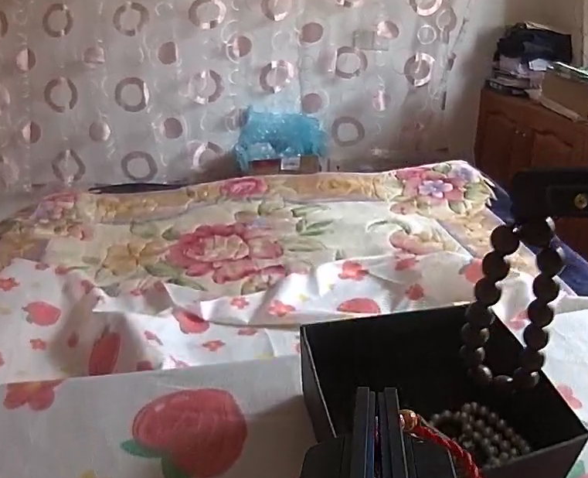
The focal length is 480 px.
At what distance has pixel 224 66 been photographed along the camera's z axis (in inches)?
75.96

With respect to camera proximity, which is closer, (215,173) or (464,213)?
(464,213)

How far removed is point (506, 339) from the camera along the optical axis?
0.27m

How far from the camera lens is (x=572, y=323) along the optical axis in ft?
1.20

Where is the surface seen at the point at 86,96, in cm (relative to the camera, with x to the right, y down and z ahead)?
(-90.2, -61.5, 184.5)

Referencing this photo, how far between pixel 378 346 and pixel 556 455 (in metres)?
0.13

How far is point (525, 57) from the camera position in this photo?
1.88 m

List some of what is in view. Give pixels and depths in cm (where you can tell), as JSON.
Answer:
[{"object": "red cord", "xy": [459, 459]}, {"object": "dark bead bracelet", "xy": [505, 300]}, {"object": "open black box", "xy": [540, 459], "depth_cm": 18.8}]

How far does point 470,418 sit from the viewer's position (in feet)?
0.86

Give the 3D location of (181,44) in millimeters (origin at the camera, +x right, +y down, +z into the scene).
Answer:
(-491, -811, 1846)

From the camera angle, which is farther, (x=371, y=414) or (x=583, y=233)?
(x=583, y=233)

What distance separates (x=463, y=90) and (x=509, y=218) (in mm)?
1152

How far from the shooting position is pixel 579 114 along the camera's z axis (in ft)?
5.02

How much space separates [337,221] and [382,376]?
928 millimetres

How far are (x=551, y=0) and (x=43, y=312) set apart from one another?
244.1 cm

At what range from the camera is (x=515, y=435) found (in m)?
0.24

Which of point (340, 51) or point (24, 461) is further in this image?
point (340, 51)

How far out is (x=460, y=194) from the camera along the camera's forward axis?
133.3cm
